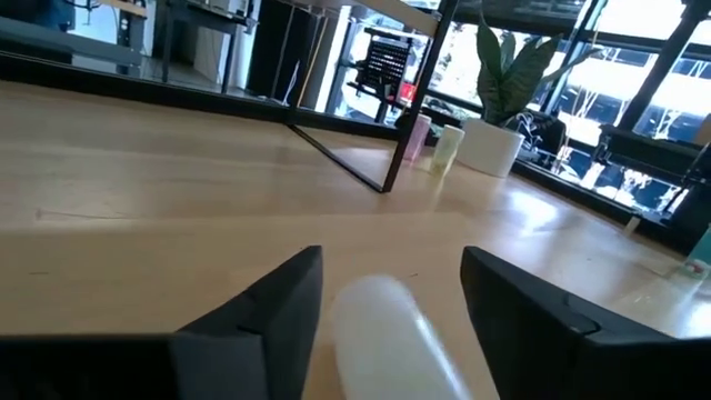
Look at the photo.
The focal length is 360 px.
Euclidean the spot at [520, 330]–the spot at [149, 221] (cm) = 18
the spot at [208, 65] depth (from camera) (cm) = 426
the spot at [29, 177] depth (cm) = 18
